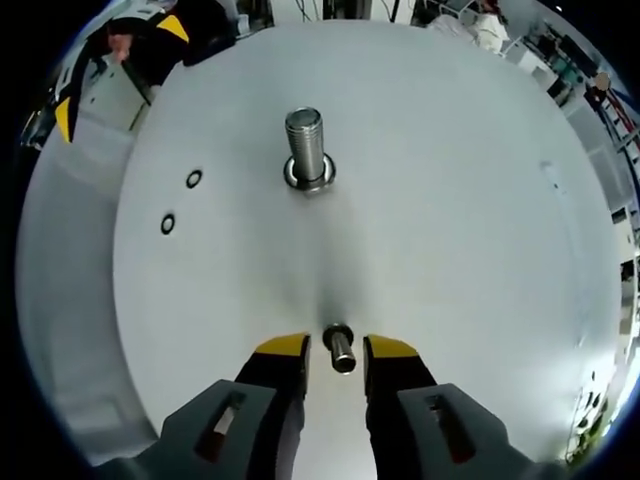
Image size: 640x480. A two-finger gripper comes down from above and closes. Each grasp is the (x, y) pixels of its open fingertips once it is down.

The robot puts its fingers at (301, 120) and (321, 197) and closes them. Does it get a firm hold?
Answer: Yes

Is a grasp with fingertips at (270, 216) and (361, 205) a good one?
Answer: No

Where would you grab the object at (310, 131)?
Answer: [[269, 158], [345, 147]]

